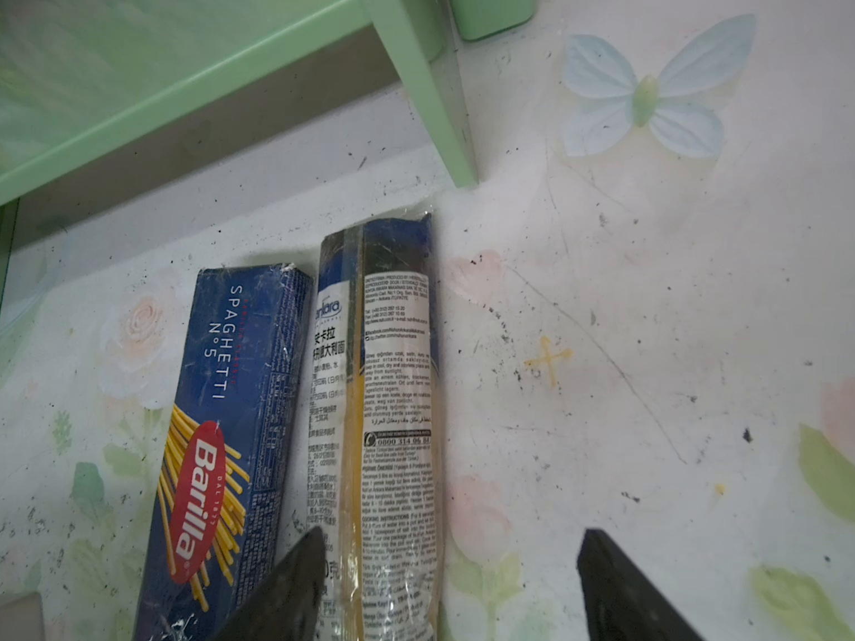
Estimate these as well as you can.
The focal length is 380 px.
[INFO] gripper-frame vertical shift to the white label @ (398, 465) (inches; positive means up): -2
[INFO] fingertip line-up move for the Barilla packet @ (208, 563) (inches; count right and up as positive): (-6, -5)
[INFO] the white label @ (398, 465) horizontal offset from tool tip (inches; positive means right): -1
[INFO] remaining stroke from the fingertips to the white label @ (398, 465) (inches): 3
